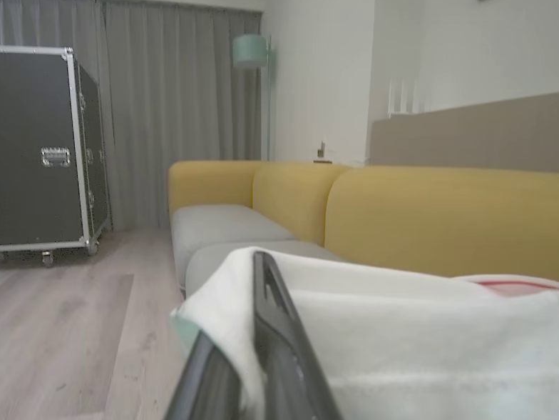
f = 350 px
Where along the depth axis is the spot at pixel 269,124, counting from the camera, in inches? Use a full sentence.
The depth of the spot at pixel 269,124 is 129.2in.
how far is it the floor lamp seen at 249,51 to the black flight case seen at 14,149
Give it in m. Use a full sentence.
The floor lamp seen at 249,51 and the black flight case seen at 14,149 sit about 1.830m from each other.
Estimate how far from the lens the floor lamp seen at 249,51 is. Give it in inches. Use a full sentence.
The camera is separated from the floor lamp seen at 249,51 by 111.7in.
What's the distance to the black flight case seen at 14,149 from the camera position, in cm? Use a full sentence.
Looking through the camera, the black flight case seen at 14,149 is about 188.5cm away.
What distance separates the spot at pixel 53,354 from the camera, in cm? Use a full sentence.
The spot at pixel 53,354 sits 114.1cm from the camera.
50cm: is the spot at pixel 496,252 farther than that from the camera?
yes
